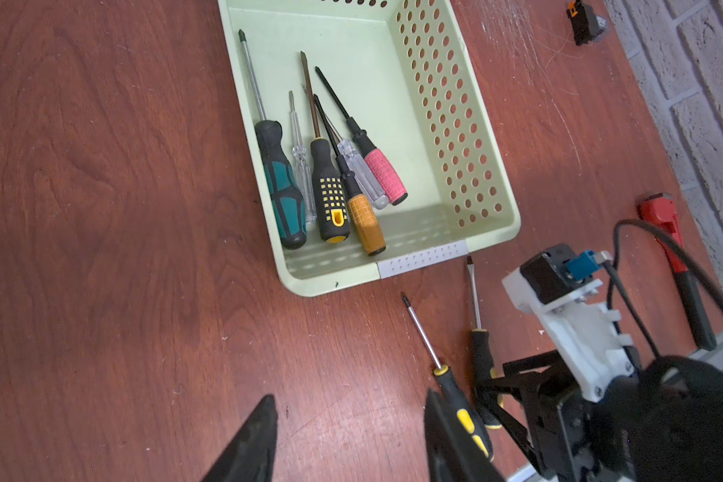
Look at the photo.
Were the photo reflected across its horizontal midline, where would the black-and-yellow rubber-handled screwdriver @ (485, 373) end up, right or left?
(A) right
(B) left
(A) right
If a robot told to pick up whichever of the black-and-yellow rubber-handled screwdriver @ (485, 373) or the amber-handled screwdriver @ (370, 234) is on the left grabbed the wrong one, which did it grab?
(A) the amber-handled screwdriver
(B) the black-and-yellow rubber-handled screwdriver
(B) the black-and-yellow rubber-handled screwdriver
